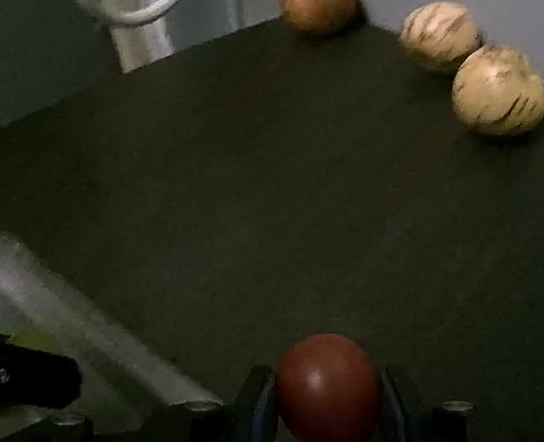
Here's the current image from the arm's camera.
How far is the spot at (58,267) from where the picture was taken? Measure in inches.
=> Approximately 12.3 inches.
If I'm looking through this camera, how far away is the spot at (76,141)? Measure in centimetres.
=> I'd say 42.2 centimetres.
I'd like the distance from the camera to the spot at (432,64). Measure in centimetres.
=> Close to 38.2 centimetres.
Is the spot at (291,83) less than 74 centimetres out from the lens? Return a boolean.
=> true
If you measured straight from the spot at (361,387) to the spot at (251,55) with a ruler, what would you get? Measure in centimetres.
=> 38.6 centimetres
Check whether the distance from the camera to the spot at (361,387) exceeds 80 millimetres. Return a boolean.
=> true
